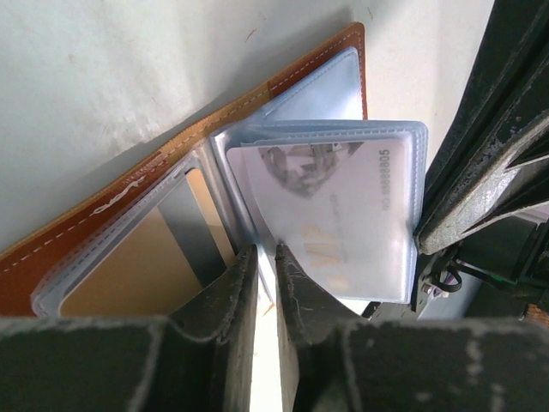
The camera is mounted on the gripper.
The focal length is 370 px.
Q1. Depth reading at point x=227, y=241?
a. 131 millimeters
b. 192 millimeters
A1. a. 131 millimeters

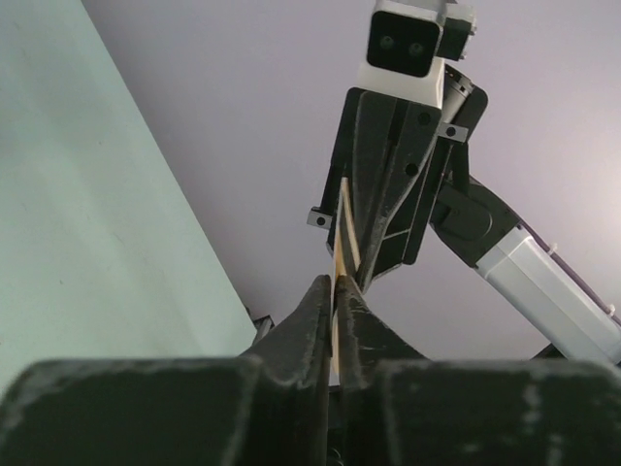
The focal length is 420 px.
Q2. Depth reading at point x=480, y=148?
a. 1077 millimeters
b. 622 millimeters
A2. b. 622 millimeters

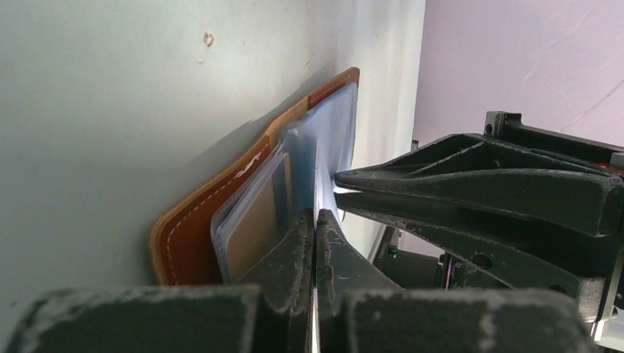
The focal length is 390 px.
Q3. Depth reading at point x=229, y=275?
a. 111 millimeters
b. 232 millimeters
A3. a. 111 millimeters

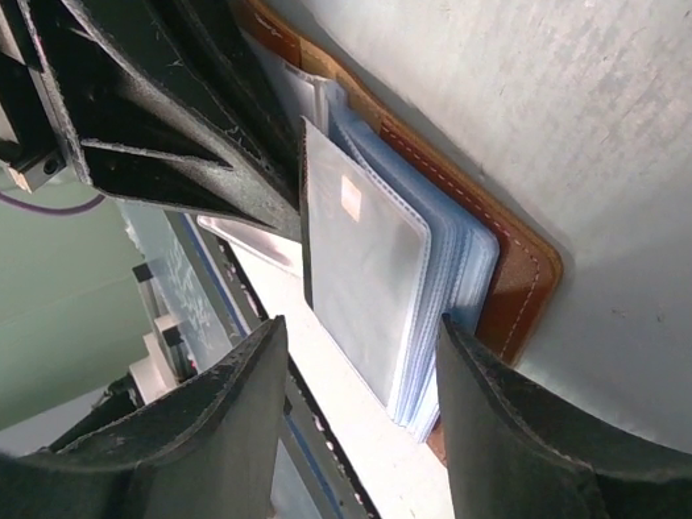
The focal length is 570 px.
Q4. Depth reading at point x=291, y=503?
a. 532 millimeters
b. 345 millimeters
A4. a. 532 millimeters

